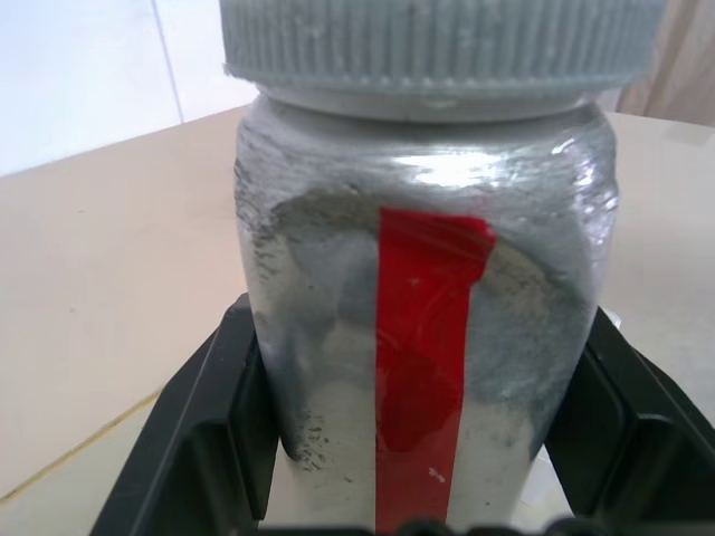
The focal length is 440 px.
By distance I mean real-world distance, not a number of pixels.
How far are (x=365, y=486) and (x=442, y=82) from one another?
60 millimetres

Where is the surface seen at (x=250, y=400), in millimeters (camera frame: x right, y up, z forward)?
(-16, -19, 64)

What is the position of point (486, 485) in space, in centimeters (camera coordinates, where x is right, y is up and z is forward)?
(2.0, -3.4, 6.9)

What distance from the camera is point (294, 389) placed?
0.064 m

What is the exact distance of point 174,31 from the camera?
0.579 m

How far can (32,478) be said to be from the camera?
194 mm

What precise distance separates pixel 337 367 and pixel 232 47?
4.7 cm

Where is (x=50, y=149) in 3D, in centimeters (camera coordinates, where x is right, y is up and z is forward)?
(-37.2, 14.3, 51.5)

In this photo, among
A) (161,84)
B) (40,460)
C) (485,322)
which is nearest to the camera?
(485,322)

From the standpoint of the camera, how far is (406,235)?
0.187 ft

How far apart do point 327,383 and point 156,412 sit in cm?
2.4

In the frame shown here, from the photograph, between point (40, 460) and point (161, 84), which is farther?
point (161, 84)

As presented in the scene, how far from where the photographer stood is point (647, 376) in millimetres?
63

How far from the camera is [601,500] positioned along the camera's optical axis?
6.5 cm

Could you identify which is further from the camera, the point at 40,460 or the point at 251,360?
the point at 40,460

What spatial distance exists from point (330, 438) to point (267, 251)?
30 millimetres

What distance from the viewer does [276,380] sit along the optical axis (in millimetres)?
67

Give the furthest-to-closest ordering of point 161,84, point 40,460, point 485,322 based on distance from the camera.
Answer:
point 161,84
point 40,460
point 485,322

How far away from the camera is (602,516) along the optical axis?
0.065m

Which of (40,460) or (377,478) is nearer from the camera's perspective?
(377,478)

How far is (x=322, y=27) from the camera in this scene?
0.051 metres
